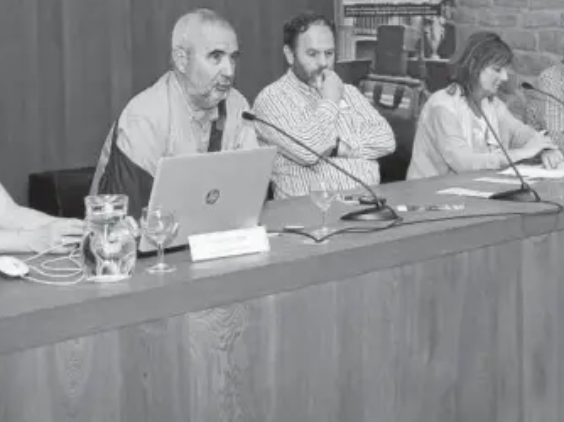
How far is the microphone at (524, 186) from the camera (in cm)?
313.7
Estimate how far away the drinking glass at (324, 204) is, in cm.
260.5
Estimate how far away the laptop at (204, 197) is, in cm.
231.6
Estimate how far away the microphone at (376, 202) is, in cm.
281.1
